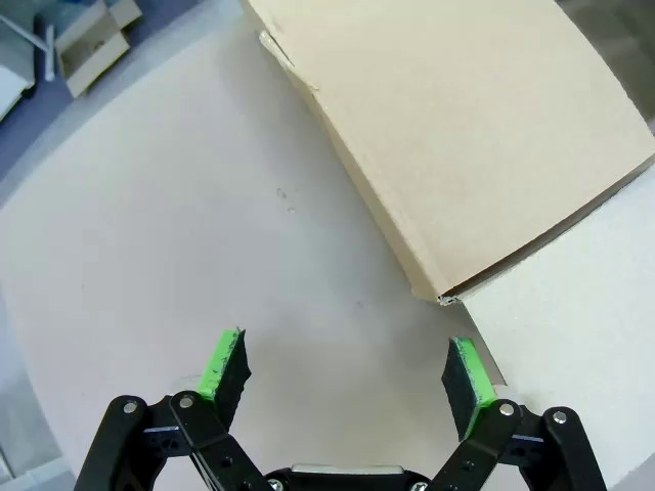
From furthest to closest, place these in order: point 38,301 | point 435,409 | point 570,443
point 38,301 > point 435,409 > point 570,443

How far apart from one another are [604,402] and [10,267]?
0.480 metres

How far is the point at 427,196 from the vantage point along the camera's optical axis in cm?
13.4

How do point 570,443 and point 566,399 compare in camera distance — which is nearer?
point 570,443

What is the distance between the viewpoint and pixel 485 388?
10.4 centimetres

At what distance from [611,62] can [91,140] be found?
0.468 metres

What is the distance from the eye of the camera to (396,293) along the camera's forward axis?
235mm

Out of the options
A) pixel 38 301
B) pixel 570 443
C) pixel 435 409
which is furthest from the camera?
pixel 38 301

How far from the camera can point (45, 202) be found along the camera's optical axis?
0.941ft

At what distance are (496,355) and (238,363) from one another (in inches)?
3.69

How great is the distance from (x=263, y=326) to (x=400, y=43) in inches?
7.48

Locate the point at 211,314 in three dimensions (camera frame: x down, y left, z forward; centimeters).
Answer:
(4.5, 8.2, 25.1)

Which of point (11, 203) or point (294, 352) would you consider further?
point (11, 203)

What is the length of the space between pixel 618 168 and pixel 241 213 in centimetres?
22.8

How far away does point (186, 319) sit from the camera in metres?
0.253

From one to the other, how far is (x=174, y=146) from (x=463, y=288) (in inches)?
9.48

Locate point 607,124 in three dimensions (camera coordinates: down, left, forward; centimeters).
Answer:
(-5.5, -12.0, 12.2)

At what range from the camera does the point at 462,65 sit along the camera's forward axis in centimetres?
13.5

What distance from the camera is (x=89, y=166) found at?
0.282 metres

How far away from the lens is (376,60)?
142 millimetres

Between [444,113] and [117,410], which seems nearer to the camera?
[117,410]

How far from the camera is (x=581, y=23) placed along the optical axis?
0.228 m

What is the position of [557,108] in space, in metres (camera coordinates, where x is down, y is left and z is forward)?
(-0.059, -0.095, 0.126)
